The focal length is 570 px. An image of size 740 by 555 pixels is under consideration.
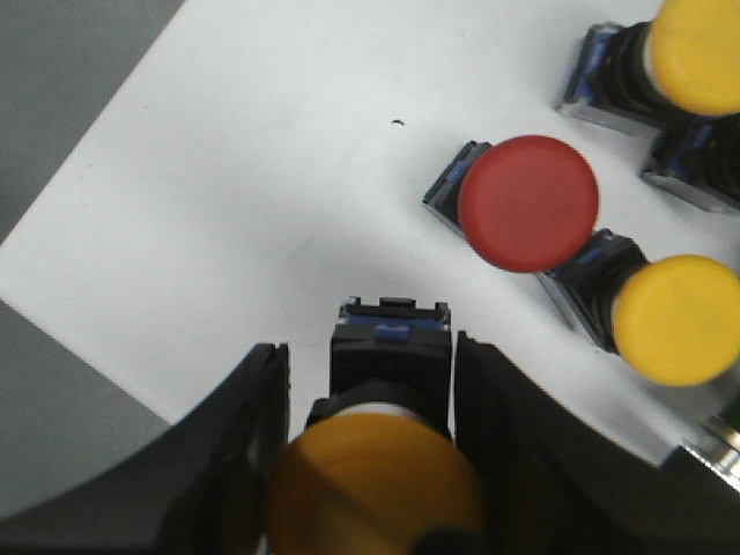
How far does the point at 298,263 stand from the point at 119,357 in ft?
0.27

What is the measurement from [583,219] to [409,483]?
0.10 metres

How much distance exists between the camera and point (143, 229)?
229 millimetres

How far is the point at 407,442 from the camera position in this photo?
3.63 inches

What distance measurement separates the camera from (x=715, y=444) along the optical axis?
0.588 ft

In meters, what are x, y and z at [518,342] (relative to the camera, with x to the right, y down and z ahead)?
(0.062, 0.038, 0.238)

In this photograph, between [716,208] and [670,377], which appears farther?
[716,208]

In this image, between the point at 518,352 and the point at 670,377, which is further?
the point at 518,352

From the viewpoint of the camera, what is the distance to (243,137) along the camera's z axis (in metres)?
0.23

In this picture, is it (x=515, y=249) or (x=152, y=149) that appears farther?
(x=152, y=149)

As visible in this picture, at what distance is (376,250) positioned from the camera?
0.23m

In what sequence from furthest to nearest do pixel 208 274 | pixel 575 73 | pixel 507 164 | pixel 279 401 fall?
pixel 208 274 → pixel 575 73 → pixel 507 164 → pixel 279 401

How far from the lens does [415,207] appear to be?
23.1 cm

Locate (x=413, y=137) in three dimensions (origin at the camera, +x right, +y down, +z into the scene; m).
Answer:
(0.017, -0.046, 0.227)

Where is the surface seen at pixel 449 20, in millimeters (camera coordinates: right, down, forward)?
(30, -90, 222)

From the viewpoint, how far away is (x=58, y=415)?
101.8cm

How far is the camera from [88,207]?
227 millimetres

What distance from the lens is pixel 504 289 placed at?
23.5 centimetres

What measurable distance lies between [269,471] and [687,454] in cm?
14.5

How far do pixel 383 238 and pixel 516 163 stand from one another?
0.09 m

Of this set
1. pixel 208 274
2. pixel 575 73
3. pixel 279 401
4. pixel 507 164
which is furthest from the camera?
pixel 208 274

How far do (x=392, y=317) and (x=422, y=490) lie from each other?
0.06 m

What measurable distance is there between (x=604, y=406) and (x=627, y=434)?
0.02 metres
